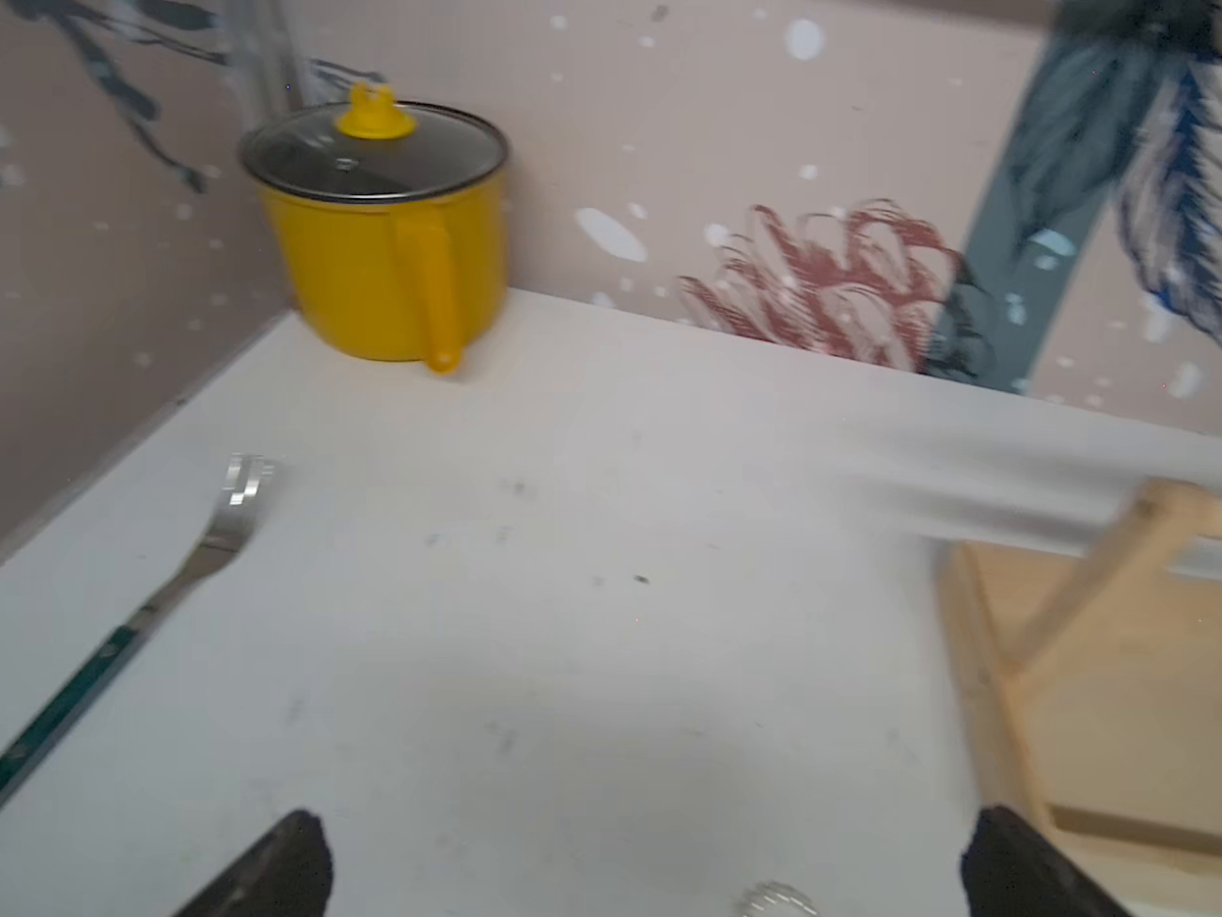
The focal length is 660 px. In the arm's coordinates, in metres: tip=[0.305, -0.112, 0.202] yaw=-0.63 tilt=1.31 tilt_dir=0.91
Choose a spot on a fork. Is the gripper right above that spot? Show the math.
Fork: at (232, 521)
Going straight down, the gripper lands: below the image
Offset right in the image ≈ -0.209 m
Offset up in the image ≈ 0.219 m
Image right, in the arm's axes = (cos(yaw), sin(yaw)) = (cos(-0.63), sin(-0.63)) = (0.808, -0.589)
Image up, in the arm's axes = (-sin(yaw), cos(yaw)) = (0.589, 0.808)
Move = offset right * image right + offset up * image up = -0.209 * (0.808, -0.589) + 0.219 * (0.589, 0.808) = (-0.040, 0.300) m
New position = tip + move = (0.305, -0.112) + (-0.040, 0.300) = (0.265, 0.188) m
Distance to move = sqrt((-0.040)^2 + 0.300^2) = 0.303 m
Lined up (within 0.02 m)? 0.303 >= 0.02, so no
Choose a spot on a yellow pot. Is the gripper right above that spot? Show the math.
Yellow pot: at (377, 174)
Going straight down, the gripper lands: below the image
Offset right in the image ≈ -0.159 m
Offset up in the image ≈ 0.381 m
Image right, in the arm's axes = (cos(yaw), sin(yaw)) = (cos(-0.63), sin(-0.63)) = (0.808, -0.589)
Image up, in the arm's axes = (-sin(yaw), cos(yaw)) = (0.589, 0.808)
Move = offset right * image right + offset up * image up = -0.159 * (0.808, -0.589) + 0.381 * (0.589, 0.808) = (0.096, 0.401) m
New position = tip + move = (0.305, -0.112) + (0.096, 0.401) = (0.401, 0.289) m
Distance to move = sqrt(0.096^2 + 0.401^2) = 0.412 m
Lined up (within 0.02 m)? 0.412 >= 0.02, so no
